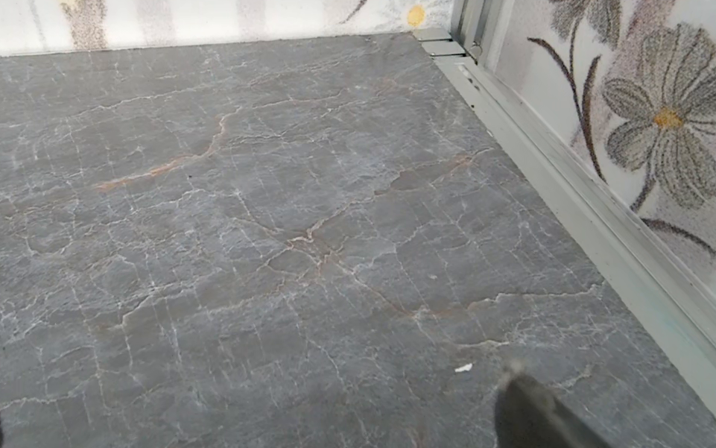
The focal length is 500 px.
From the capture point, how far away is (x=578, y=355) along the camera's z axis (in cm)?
26.2

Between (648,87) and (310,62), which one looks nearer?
(648,87)

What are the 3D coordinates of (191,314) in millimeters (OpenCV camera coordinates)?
(-80, 40, 240)

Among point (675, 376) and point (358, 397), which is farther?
point (675, 376)

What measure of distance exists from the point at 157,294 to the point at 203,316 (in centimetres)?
2.6

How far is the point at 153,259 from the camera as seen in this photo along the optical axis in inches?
10.10

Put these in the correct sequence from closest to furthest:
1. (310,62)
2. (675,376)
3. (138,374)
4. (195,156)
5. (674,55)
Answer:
(138,374), (675,376), (195,156), (674,55), (310,62)

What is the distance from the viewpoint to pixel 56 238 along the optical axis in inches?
10.00

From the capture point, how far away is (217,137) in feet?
1.097

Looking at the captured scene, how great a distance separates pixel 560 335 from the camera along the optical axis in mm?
267

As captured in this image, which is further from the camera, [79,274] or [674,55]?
[674,55]

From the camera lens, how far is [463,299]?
0.272 metres

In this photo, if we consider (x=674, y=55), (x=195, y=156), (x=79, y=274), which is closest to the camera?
(x=79, y=274)

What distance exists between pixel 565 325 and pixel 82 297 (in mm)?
227

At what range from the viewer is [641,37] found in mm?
369

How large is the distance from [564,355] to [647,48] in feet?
0.703

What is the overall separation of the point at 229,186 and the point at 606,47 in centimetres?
28.4

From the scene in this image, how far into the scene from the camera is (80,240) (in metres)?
0.256

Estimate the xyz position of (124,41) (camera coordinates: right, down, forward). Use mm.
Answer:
(-222, -162, 431)

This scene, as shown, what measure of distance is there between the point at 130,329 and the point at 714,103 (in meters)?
0.341

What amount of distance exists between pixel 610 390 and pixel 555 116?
0.252 metres

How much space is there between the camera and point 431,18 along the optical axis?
519 mm

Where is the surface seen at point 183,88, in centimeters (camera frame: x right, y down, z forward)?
(-13.6, -9.8, 36.9)
